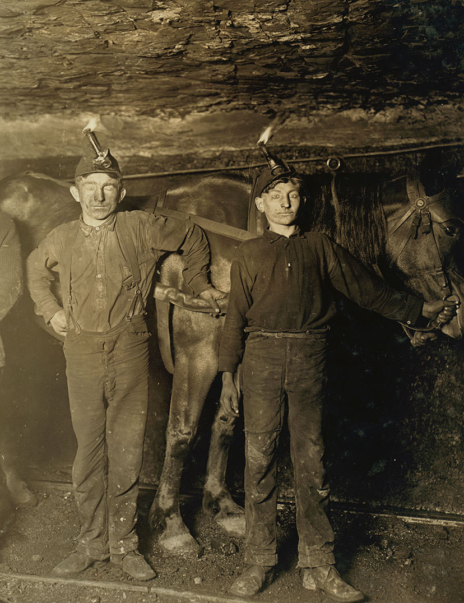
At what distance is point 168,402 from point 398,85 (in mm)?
2796

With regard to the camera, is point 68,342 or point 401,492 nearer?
point 68,342

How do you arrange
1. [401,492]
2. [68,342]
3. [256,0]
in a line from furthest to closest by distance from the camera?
[401,492] > [68,342] > [256,0]

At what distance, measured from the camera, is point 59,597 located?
3.57 metres

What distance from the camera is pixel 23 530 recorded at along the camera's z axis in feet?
13.9

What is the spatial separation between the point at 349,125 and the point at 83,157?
2040mm

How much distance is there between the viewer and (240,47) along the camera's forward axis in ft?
11.7

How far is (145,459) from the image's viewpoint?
15.6 feet

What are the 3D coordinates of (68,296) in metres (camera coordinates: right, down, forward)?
(-0.99, -0.03, 3.66)

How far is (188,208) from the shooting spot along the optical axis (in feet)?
13.6

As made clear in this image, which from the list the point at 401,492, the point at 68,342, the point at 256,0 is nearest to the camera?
the point at 256,0

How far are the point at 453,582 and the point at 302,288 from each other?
2004 mm

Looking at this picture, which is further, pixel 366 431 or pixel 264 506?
pixel 366 431

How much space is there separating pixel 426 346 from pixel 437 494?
107cm

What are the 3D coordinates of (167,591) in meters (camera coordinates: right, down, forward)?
(-0.37, 1.69, 3.53)

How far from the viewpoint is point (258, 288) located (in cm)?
340

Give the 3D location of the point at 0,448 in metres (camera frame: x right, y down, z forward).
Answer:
(-1.73, 1.10, 4.52)

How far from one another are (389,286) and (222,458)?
169 centimetres

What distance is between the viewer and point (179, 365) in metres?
4.09

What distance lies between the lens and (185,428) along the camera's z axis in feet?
13.3

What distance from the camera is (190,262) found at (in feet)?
12.7

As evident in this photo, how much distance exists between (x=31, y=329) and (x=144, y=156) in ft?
5.44
